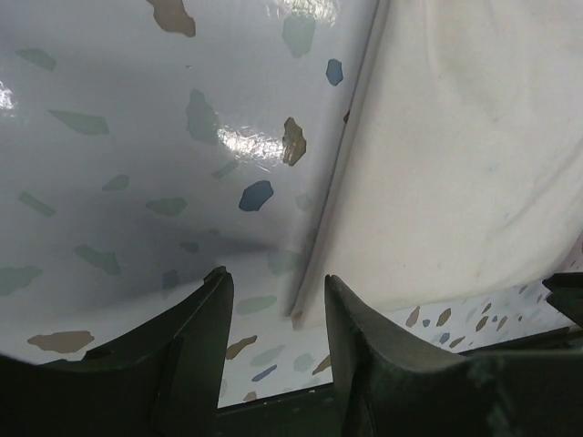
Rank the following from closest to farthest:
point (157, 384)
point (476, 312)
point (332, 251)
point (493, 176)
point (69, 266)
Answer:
1. point (157, 384)
2. point (69, 266)
3. point (332, 251)
4. point (493, 176)
5. point (476, 312)

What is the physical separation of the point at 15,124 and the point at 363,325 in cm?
10.9

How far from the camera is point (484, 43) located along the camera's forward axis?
160 millimetres

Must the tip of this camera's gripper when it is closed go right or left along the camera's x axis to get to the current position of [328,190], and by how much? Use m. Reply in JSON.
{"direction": "right", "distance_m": 0.022}

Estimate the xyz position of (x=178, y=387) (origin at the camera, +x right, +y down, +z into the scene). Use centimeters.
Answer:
(-2.6, 3.6, 7.5)

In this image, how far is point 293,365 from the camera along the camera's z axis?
218 mm

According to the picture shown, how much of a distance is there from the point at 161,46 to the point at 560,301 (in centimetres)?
32.6

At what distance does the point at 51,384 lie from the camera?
4.1 centimetres

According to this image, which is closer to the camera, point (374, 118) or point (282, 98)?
point (282, 98)

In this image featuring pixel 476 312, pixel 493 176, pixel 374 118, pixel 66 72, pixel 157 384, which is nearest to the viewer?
pixel 157 384

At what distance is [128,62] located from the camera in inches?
4.02

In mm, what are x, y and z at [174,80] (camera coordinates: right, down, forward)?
(-38, -44, 110)

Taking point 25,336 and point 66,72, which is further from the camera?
point 25,336

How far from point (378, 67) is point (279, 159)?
5.4 cm

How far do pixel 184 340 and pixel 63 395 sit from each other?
3.8 cm

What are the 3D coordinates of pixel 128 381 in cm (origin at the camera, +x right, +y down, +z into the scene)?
(-2.6, 2.4, 5.3)

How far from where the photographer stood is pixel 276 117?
13.2 centimetres

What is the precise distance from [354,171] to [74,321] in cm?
13.0

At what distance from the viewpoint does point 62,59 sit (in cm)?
9.5

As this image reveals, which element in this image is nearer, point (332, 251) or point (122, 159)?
point (122, 159)

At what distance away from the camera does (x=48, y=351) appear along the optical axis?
136 millimetres

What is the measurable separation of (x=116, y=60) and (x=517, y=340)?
0.462m

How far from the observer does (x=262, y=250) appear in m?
0.161

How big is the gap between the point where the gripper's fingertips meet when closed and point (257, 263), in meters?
0.019

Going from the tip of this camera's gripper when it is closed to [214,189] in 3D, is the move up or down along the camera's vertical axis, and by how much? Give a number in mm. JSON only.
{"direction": "up", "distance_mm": 36}

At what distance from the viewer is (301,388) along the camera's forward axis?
23.5 cm

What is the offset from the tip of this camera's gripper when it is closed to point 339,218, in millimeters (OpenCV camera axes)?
(28, -26, 22)
